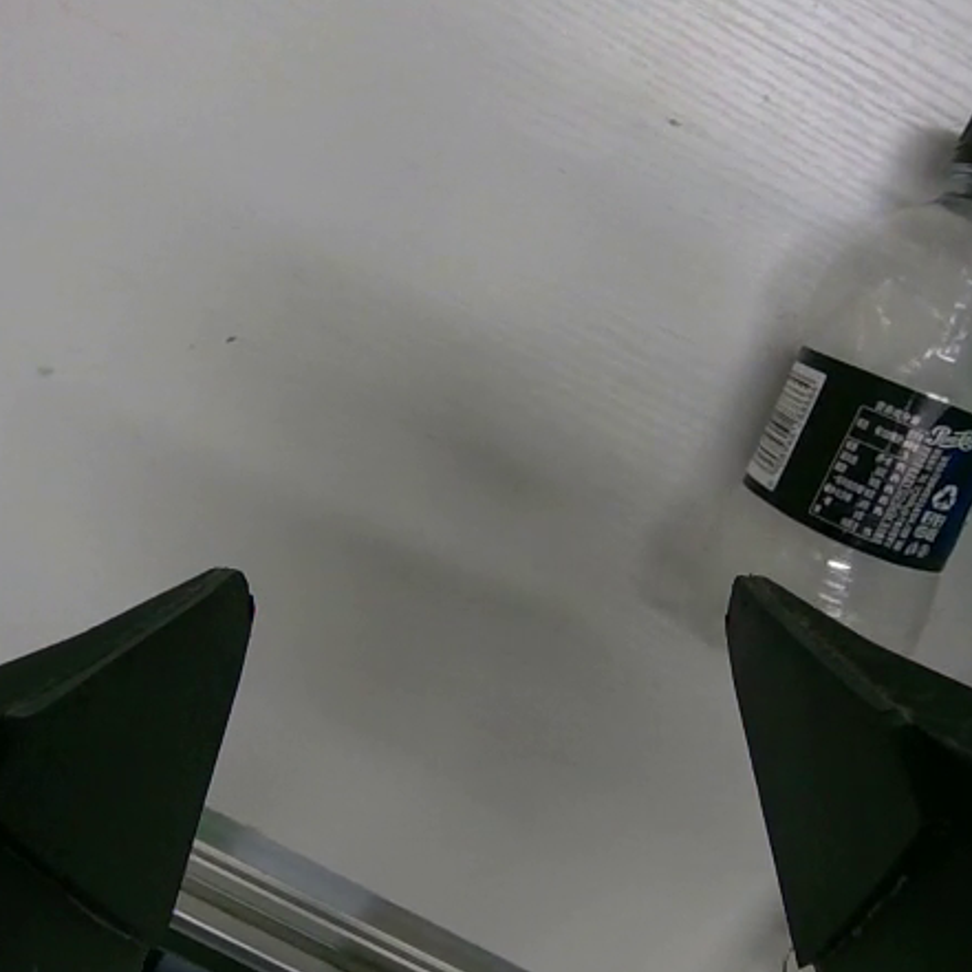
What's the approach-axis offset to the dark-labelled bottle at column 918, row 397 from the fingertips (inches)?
around 2.7 in

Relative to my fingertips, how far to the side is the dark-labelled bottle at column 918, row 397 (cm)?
right: 10.1 cm

